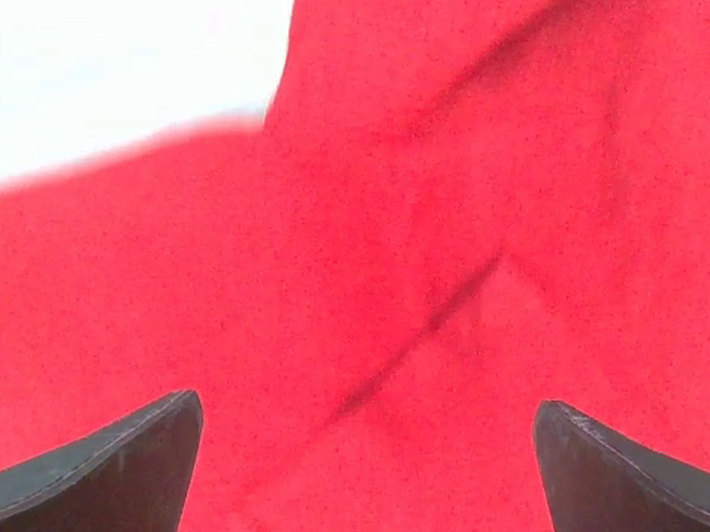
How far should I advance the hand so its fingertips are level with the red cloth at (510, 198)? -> Looks like 12.4 cm.
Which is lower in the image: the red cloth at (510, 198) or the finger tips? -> In the image, the finger tips appear lower than the red cloth at (510, 198).
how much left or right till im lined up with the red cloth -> 6.0 cm to the right, roughly.
